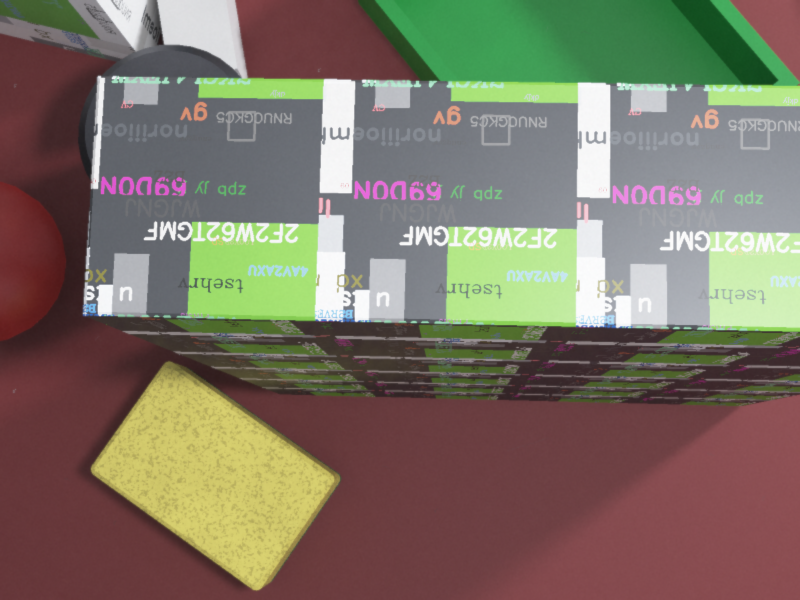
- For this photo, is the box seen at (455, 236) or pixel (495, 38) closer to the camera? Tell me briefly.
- It looks like the box seen at (455, 236) is nearer.
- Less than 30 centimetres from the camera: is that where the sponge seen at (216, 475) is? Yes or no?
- no
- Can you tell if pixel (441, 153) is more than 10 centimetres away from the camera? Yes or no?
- yes
